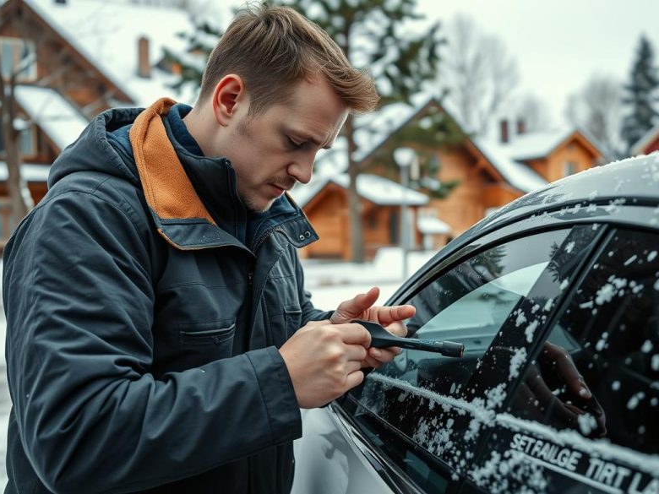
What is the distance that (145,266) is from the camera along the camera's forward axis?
4.43ft

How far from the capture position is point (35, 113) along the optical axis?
2325cm

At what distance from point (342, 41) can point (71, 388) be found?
18.7 metres

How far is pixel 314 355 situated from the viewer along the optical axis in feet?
4.01

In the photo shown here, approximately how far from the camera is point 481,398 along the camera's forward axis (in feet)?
4.02

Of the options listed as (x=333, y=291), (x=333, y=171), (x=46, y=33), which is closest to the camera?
(x=333, y=291)

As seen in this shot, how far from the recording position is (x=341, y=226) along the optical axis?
83.8ft

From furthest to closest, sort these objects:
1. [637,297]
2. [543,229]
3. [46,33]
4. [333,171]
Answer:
[333,171], [46,33], [543,229], [637,297]

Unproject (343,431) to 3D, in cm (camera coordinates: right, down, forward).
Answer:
(4, 51, 176)

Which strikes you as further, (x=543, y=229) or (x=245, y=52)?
(x=245, y=52)

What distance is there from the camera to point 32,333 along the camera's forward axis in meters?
1.16

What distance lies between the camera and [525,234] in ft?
4.14

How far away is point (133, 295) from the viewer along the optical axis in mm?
1254

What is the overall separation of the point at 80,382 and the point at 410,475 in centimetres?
68

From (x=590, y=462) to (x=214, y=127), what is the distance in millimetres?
1107

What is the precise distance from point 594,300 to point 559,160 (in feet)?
112

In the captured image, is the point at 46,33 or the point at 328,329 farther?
the point at 46,33

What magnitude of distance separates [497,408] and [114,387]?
2.22 ft

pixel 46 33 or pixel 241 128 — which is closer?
pixel 241 128

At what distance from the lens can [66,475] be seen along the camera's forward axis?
1.13m

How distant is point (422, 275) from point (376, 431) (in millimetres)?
436

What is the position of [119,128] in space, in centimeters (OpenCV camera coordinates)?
(-54, -30, 167)

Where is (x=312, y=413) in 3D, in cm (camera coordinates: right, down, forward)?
(-5, 52, 201)
